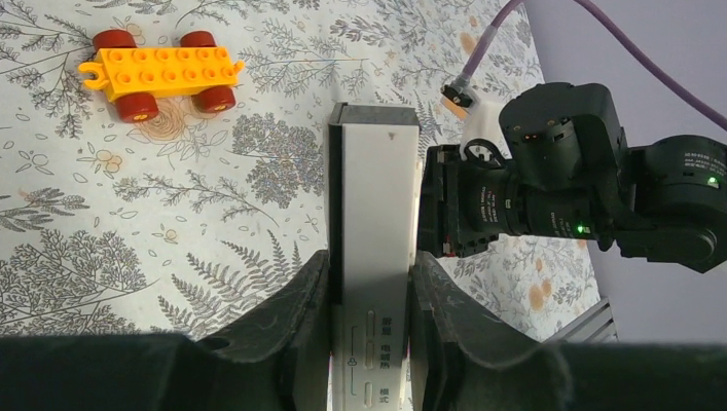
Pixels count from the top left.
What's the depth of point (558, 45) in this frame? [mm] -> approximately 843 millimeters
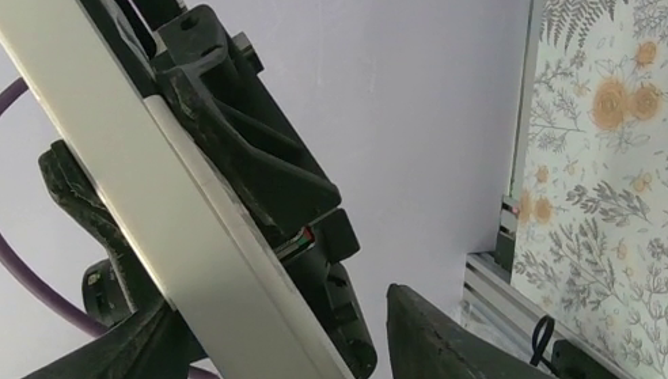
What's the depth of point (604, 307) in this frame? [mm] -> approximately 556 millimeters
